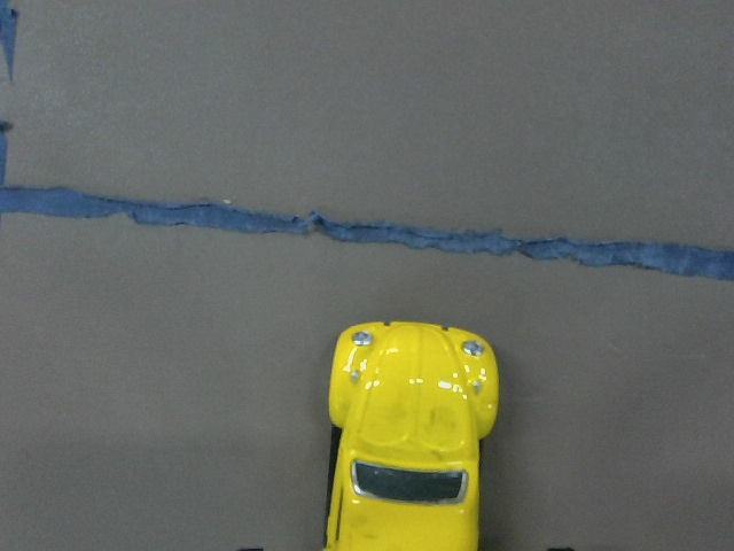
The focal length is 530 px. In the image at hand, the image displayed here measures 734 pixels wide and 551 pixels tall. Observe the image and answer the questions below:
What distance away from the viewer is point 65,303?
0.574 feet

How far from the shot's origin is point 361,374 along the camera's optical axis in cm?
14.9

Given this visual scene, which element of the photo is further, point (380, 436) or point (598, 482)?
point (598, 482)

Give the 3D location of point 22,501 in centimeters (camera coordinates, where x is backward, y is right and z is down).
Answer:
(-17.7, -11.5, 7.4)

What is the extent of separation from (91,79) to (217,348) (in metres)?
0.097

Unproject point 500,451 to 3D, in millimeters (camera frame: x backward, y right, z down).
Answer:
(-169, 42, 55)

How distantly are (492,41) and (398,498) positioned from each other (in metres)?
0.138

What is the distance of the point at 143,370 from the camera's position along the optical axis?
174mm

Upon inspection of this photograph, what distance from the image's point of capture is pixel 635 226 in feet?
0.546

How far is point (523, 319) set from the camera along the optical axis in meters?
0.168

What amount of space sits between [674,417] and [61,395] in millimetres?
198

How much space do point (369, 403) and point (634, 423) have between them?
0.287 feet

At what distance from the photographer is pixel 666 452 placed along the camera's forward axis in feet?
0.548

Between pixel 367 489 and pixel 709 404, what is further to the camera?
pixel 709 404

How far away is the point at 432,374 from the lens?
0.476 feet

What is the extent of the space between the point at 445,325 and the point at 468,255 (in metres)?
0.023

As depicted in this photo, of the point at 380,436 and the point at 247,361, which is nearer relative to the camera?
the point at 380,436

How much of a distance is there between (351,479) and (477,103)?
0.385 feet

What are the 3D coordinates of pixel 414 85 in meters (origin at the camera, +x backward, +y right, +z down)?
(-0.169, 0.015, -0.061)

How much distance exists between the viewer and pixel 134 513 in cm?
17.5

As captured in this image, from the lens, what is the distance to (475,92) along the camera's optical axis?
6.61 inches
